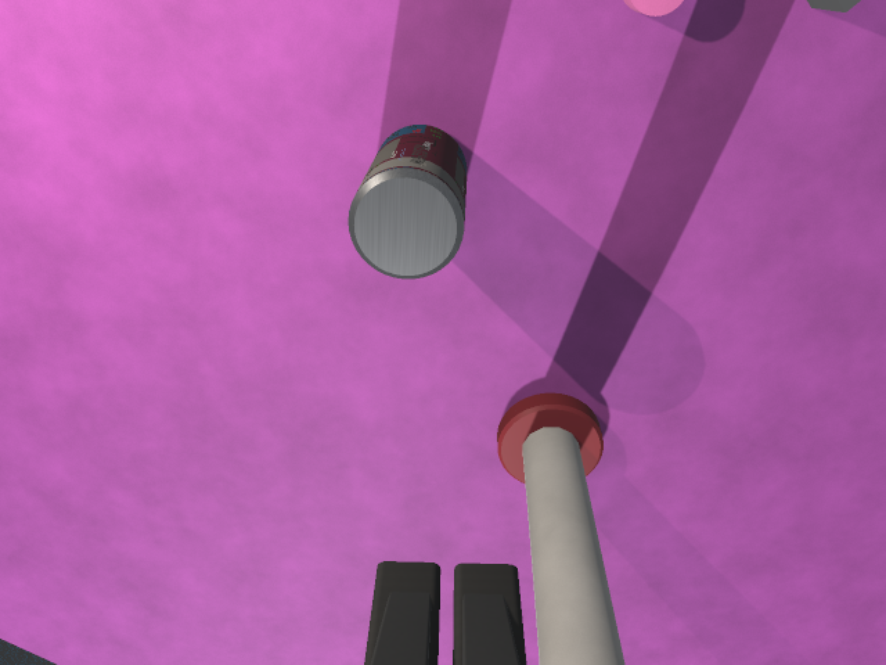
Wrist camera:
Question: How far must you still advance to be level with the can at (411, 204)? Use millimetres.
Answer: 284

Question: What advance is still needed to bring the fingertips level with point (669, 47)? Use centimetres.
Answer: 40.4

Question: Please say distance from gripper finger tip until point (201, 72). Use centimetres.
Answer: 44.7

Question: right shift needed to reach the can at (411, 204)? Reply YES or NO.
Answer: NO

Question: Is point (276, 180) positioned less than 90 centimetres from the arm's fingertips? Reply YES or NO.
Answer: YES

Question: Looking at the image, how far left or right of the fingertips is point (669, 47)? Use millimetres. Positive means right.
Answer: 138

